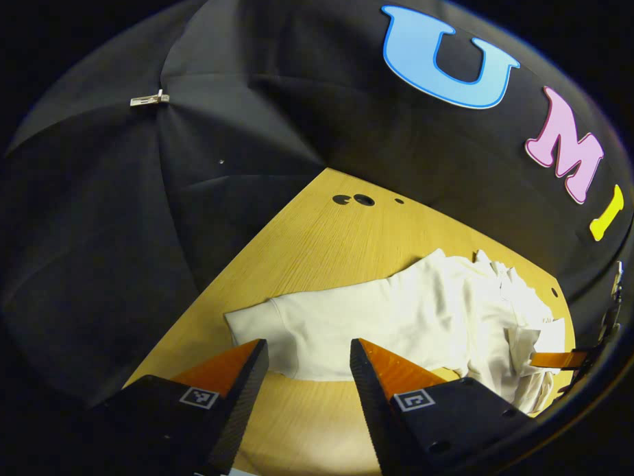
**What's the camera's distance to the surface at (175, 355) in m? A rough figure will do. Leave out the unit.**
0.16

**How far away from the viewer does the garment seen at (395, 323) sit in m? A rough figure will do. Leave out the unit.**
0.27

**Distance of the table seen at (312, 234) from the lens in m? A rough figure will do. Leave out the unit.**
0.40

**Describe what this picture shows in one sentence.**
A gripper with black and orange fingers is held over a pale garment on a wooden table, with a black backdrop bearing colourful letters behind it.

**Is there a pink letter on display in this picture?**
Yes, there is a pink letter M.

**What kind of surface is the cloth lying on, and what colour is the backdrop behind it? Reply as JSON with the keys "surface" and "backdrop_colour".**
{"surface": "wooden table", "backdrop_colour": "black"}

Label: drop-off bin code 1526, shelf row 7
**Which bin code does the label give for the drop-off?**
Bin code 1526

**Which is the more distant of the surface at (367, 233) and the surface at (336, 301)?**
surface at (367, 233)

